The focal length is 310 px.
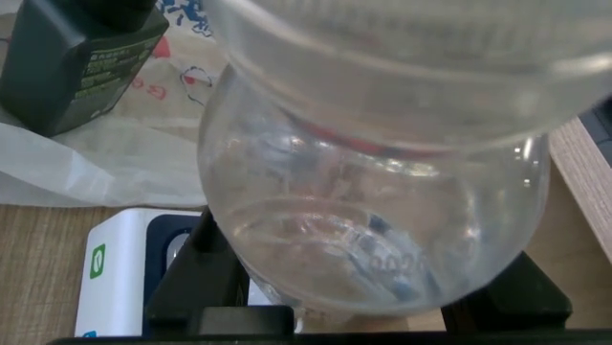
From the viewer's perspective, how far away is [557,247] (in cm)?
24.7

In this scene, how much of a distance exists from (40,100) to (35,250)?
3.38 inches

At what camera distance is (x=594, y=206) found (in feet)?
0.69

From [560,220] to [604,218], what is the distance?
36 mm

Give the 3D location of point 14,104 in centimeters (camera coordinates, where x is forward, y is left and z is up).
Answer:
(18.3, 17.1, 3.9)

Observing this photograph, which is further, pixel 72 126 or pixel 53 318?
pixel 72 126

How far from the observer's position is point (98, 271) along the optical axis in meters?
0.17

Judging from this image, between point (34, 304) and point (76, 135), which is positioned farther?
point (76, 135)

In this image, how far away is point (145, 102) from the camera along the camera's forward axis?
0.869ft

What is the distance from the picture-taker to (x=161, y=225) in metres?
0.18

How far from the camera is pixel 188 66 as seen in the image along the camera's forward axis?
30.6 cm

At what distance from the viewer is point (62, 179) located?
0.17 m

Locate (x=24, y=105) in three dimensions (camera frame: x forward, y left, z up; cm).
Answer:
(18.1, 16.4, 3.8)

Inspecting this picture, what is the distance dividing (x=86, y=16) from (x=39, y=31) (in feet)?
0.07

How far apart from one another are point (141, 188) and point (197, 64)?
0.17 metres

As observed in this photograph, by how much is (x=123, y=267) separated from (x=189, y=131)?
0.15 m

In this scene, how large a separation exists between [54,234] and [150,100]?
129 mm

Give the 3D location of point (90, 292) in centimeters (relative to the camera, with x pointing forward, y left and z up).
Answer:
(17.2, 11.9, -6.7)

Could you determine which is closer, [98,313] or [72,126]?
[98,313]

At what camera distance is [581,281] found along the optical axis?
231mm

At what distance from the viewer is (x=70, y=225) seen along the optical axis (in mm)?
194
